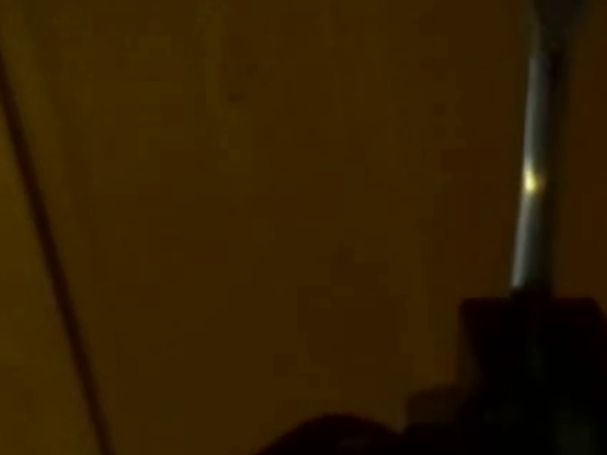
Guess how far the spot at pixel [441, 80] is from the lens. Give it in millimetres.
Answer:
The depth is 200 mm.
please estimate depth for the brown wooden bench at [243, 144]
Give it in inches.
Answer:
It's 8.3 in away.
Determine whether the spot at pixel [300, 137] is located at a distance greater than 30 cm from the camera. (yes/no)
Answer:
No
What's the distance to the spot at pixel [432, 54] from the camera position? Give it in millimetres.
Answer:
I'd estimate 199 mm.
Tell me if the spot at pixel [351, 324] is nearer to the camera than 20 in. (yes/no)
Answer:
Yes
